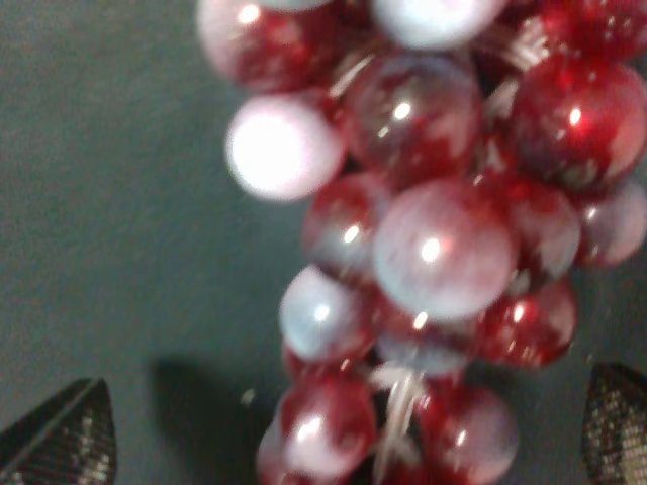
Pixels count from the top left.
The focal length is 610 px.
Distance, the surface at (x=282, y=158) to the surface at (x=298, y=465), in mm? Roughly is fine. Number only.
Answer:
59
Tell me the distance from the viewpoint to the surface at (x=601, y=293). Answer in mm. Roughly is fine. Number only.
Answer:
153
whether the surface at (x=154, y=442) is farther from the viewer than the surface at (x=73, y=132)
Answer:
yes
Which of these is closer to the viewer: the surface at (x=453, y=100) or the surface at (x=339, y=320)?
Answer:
surface at (x=453, y=100)
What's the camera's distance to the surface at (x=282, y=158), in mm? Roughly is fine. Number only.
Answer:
91
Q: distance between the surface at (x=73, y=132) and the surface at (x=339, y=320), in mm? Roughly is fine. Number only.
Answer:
69
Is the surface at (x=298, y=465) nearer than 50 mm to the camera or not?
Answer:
no
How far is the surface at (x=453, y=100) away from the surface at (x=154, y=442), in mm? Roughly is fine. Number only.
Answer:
113
